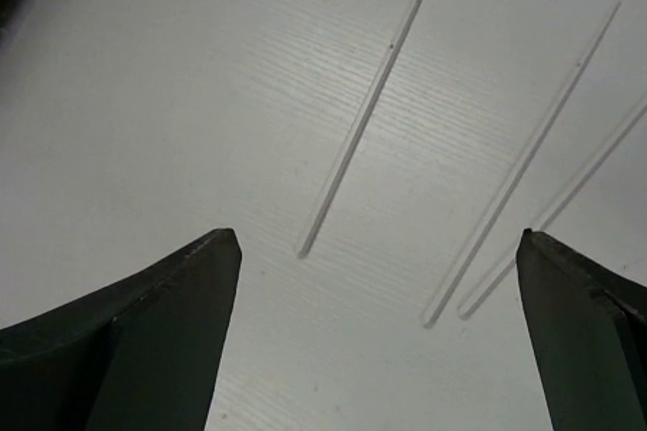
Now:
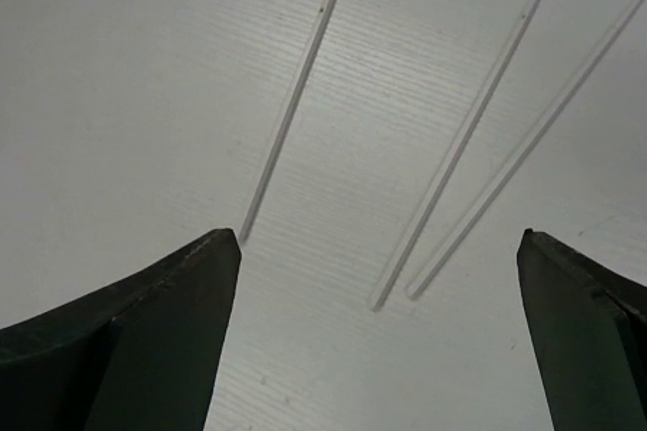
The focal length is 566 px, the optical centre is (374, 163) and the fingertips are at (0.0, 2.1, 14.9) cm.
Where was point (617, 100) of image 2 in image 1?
out of view
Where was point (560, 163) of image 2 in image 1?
[606, 202]
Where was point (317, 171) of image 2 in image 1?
[378, 193]
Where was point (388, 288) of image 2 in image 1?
[441, 307]
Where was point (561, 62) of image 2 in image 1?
[612, 109]
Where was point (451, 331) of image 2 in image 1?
[499, 351]
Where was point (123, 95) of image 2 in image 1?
[199, 111]
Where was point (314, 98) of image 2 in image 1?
[379, 125]
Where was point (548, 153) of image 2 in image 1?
[596, 192]
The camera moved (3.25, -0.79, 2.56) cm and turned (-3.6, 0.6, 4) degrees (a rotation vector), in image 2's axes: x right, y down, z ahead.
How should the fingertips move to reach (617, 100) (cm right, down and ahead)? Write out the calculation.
Same point in image 1: out of view, so can't triangulate
Estimated depth ≈ 30.0 cm
Right of the camera = (x − centre x) × depth / focal length = (617 − 374) × 30.0 / 566 = 12.9 cm
Down from the camera = (y − centre y) × depth / focal length = (100 − 163) × 30.0 / 566 = -3.3 cm
Offset = (right, down, depth) − fingertips = (12.9, -3.3, 30.0) − (0.0, 2.1, 14.9) = (12.9, -5.4, 15.1) cm
Between the fingers? no
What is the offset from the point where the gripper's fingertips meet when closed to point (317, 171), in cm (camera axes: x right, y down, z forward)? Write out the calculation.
Same point in image 1: (378, 193)
Lens distortion: small
Corrected for the turn = (378, 193) rotated by (3.6, -0.6, -4) degrees = (373, 157)
Shift in x = 373 − 317 = 56 px
Pixels from centre = 373 − 374 = -1 px
Depth = (focal length × move right − pixels from centre × move ahead) / shift = (566 × 3.25 − (-1) × 2.56) / 56 = (1839.5 − (-2.56)) / 56 = 1842.06 / 56 = 32.9 cm
Right of the camera = (x − centre x) × depth / focal length = (317 − 374) × 32.9 / 566 = -3.3 cm
Down from the camera = (y − centre y) × depth / focal length = (171 − 163) × 32.9 / 566 = 0.5 cm
Offset = (right, down, depth) − fingertips = (-3.3, 0.5, 32.9) − (0.0, 2.1, 14.9) = (-3.3, -1.6, 18.0) cm
Between the fingers? no
